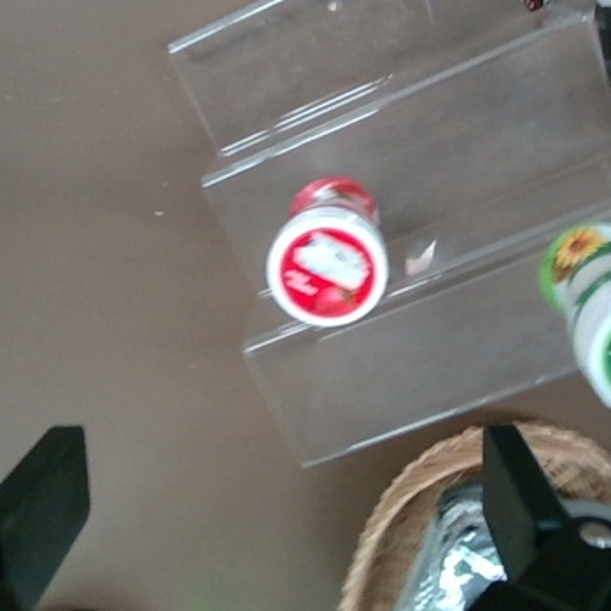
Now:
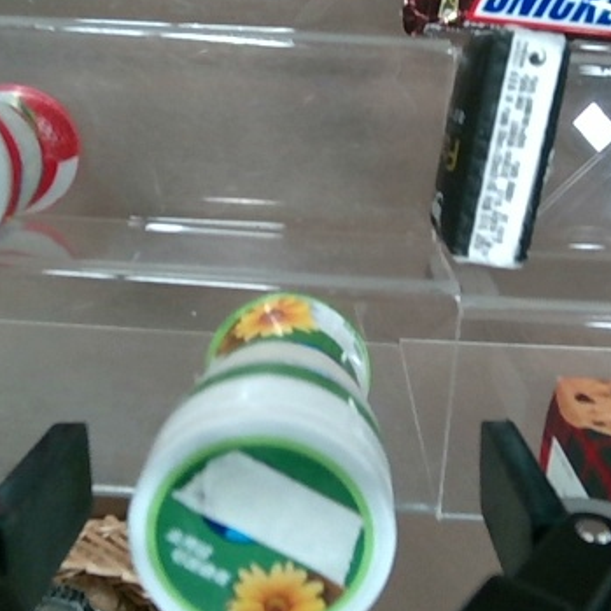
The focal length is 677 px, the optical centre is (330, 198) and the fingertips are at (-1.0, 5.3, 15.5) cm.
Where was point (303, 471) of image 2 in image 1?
out of view
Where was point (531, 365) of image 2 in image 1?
out of view
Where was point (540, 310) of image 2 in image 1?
out of view
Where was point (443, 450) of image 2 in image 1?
out of view
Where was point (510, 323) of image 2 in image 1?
out of view
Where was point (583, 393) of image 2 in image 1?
out of view
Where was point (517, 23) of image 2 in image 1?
out of view
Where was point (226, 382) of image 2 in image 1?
[595, 290]
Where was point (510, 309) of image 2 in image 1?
out of view
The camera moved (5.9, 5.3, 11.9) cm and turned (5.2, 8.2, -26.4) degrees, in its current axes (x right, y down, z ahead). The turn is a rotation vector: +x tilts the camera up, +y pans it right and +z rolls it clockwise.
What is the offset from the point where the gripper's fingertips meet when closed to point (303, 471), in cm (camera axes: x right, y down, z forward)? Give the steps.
Same point in image 1: out of view, so can't triangulate
Depth ~ 13.2 cm
Right of the camera = (x - centre x) * depth / focal length = (303 - 330) * 13.2 / 677 = -0.5 cm
Down from the camera = (y - centre y) * depth / focal length = (471 - 198) * 13.2 / 677 = 5.3 cm
Offset = (right, down, depth) - fingertips = (-0.5, 5.3, 13.2) - (-1.0, 5.3, 15.5) = (0.5, 0.0, -2.3) cm
Is that point where the fingertips would close? yes
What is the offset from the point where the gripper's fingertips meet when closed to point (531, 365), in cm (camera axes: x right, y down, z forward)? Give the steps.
Same point in image 1: out of view, so can't triangulate
Depth ~ 21.9 cm
Right of the camera = (x - centre x) * depth / focal length = (531 - 330) * 21.9 / 677 = 6.5 cm
Down from the camera = (y - centre y) * depth / focal length = (365 - 198) * 21.9 / 677 = 5.4 cm
Offset = (right, down, depth) - fingertips = (6.5, 5.4, 21.9) - (-1.0, 5.3, 15.5) = (7.5, 0.1, 6.4) cm
Is that point where the fingertips would close? no
